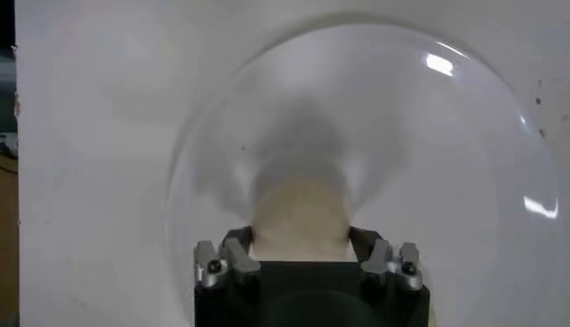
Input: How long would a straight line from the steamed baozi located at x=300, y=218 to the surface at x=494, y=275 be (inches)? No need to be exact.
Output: 7 inches
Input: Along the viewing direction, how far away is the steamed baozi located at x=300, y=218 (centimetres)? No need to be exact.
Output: 23 centimetres
